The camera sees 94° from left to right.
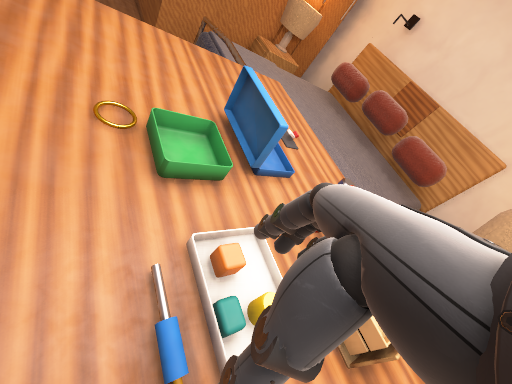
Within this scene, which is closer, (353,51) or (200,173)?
(200,173)

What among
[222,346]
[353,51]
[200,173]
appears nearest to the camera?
[222,346]

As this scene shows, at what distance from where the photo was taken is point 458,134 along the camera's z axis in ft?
7.245

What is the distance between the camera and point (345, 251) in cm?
8.1

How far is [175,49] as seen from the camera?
76.7cm

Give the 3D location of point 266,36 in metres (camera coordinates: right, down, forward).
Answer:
(0.119, -1.762, 2.729)

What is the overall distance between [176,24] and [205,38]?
60.1 cm

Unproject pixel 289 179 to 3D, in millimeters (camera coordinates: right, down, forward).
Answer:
(93, -35, 668)

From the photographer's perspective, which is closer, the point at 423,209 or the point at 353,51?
the point at 423,209

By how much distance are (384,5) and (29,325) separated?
3776mm

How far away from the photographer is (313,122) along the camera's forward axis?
201.8cm

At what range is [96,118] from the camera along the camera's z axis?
0.433 m

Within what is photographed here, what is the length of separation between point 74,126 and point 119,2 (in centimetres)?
299.2

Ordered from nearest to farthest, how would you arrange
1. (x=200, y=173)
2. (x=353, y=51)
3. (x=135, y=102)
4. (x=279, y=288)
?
(x=279, y=288) < (x=200, y=173) < (x=135, y=102) < (x=353, y=51)

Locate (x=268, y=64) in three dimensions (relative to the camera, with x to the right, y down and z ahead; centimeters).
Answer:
(12.1, -123.3, 232.8)

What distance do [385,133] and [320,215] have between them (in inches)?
99.67

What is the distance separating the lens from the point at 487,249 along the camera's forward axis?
6.1 cm

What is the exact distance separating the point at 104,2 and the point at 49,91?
8.998 feet

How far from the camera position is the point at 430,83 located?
2400mm

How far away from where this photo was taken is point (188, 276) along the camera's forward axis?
0.351 m

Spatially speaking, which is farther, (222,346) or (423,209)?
(423,209)

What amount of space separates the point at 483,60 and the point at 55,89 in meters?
3.042

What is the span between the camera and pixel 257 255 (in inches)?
17.34
